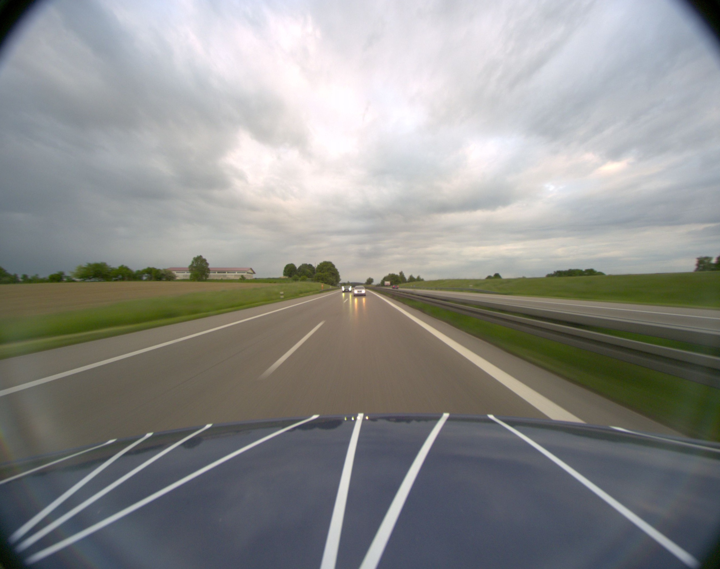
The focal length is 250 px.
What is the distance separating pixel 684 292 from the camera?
62.0 feet

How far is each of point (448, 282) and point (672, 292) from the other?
2173 inches

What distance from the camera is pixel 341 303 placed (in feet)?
74.4

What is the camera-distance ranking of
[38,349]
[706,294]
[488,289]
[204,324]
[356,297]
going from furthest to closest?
1. [488,289]
2. [356,297]
3. [706,294]
4. [204,324]
5. [38,349]

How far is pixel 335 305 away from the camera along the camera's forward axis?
2065 centimetres

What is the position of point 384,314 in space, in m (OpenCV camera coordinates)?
(1.26, 1.46, 13.52)

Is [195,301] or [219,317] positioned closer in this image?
[219,317]

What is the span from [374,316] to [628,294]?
23955 mm

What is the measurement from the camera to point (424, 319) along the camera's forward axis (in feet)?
36.6

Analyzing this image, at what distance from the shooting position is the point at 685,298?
17822 millimetres

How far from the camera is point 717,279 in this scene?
20.0 m

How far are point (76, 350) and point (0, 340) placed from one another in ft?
9.60

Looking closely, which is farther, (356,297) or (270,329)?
(356,297)

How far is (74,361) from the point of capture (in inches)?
243

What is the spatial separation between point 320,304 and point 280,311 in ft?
15.3

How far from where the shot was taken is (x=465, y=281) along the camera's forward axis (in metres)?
65.5

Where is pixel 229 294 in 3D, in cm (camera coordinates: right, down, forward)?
(-1523, 80, 2921)

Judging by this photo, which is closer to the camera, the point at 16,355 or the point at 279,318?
the point at 16,355

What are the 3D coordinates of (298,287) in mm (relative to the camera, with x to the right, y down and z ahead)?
(-13984, 138, 56089)

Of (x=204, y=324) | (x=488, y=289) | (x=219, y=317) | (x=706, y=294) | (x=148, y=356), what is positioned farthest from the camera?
(x=488, y=289)

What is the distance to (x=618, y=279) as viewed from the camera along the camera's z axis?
2761cm

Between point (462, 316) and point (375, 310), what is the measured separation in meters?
7.14

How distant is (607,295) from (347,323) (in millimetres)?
25862
